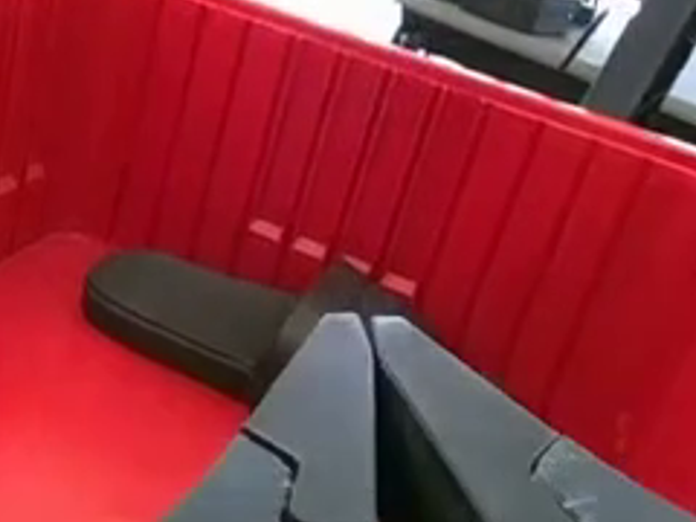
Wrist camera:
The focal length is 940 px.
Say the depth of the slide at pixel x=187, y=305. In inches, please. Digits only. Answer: 21.7
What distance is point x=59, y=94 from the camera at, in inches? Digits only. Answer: 22.6
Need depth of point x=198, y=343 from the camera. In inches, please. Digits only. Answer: 20.7
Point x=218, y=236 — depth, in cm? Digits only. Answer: 63.0
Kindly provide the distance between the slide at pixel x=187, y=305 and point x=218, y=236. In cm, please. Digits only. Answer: 8.9
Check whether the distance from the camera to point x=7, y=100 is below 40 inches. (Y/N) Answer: Y
